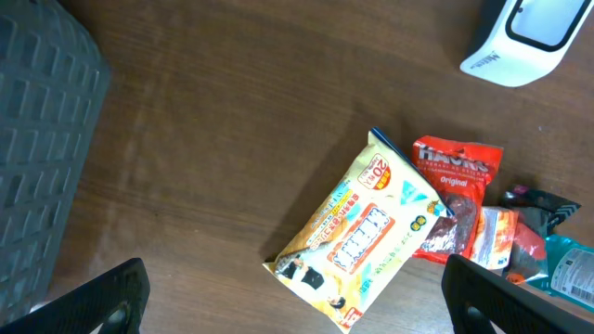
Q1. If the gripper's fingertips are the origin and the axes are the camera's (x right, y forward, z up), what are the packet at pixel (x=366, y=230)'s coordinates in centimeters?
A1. (7.9, 25.2, -3.9)

